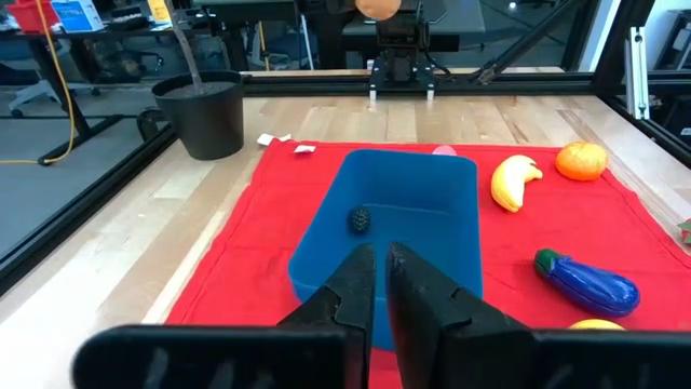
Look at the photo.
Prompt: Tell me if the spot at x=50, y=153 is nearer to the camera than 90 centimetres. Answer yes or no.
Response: No

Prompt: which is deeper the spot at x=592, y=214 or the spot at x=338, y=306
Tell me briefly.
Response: The spot at x=592, y=214 lies farther out.

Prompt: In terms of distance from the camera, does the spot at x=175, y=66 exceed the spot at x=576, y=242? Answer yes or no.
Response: Yes

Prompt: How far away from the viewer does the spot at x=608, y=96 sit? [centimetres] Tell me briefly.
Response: 60.8 centimetres or so.

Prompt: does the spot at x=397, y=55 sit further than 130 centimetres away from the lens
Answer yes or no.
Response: No

